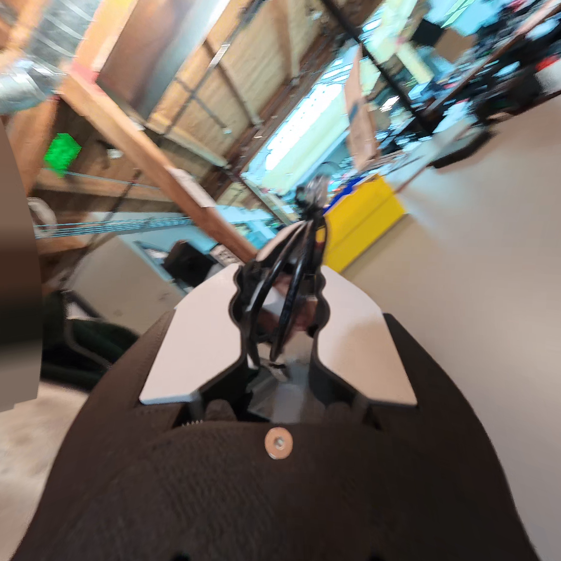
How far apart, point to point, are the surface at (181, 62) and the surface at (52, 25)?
0.77 m
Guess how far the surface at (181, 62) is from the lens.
1.86 m
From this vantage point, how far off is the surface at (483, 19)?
3.77 m
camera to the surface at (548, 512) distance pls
0.09 m
